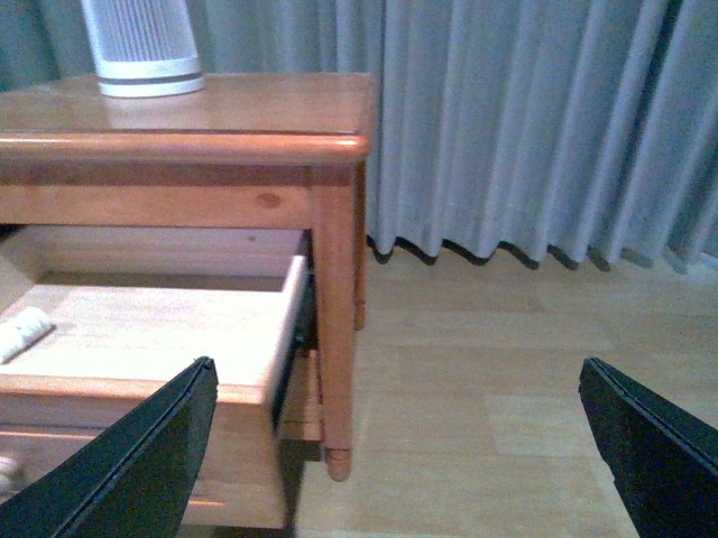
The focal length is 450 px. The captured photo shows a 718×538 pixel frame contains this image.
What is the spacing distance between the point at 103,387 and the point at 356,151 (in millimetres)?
255

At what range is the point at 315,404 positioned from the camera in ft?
2.07

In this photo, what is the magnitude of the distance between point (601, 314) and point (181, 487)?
1121mm

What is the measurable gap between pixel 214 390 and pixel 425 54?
3.221 ft

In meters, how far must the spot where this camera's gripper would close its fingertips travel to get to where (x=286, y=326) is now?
0.29

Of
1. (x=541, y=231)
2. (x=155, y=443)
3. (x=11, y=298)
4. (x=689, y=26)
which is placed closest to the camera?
(x=155, y=443)

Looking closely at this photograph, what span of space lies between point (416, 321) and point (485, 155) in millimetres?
434

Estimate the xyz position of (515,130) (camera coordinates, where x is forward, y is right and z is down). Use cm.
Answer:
(103.6, 36.3, -33.5)

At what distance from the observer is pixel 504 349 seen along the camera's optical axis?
92.9 centimetres

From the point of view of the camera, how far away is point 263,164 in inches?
15.08

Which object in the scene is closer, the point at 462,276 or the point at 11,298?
the point at 11,298

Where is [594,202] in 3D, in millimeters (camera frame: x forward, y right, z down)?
(1100, 581, -179)

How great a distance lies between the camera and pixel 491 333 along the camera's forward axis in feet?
3.20

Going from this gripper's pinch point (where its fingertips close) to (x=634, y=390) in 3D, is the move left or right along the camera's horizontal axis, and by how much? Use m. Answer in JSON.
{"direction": "right", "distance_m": 0.046}

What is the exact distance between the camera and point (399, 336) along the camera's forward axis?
3.155 feet

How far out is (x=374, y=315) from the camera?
1035 mm

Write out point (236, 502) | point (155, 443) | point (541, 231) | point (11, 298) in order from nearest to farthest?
1. point (155, 443)
2. point (236, 502)
3. point (11, 298)
4. point (541, 231)

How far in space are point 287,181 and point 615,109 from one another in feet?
2.92

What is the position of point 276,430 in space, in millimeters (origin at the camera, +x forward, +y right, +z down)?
(304, -57, 107)

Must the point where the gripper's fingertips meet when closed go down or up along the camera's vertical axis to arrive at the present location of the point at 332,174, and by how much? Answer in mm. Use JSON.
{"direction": "up", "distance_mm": 112}

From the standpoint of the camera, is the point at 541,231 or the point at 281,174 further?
the point at 541,231

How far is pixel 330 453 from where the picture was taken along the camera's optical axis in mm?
603

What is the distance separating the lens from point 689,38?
35.50 inches

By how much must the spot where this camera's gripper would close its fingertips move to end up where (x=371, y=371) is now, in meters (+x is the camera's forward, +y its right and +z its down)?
(0.764, 0.016, 0.166)

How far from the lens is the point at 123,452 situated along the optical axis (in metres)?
0.07

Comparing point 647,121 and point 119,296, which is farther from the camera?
point 647,121

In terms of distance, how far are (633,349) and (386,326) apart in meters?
0.52
